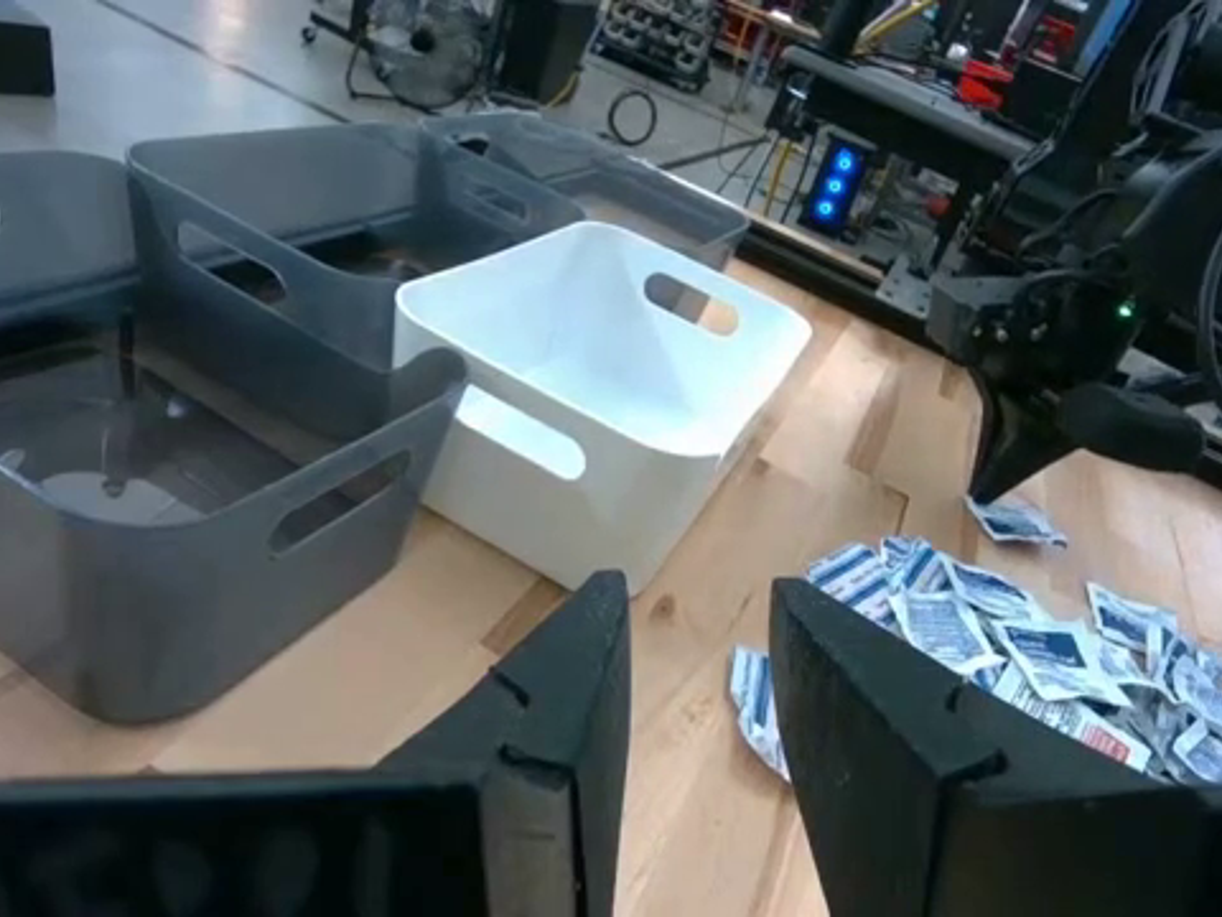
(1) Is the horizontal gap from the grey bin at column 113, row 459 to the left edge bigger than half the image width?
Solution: no
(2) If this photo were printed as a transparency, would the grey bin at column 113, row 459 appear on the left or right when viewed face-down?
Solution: right
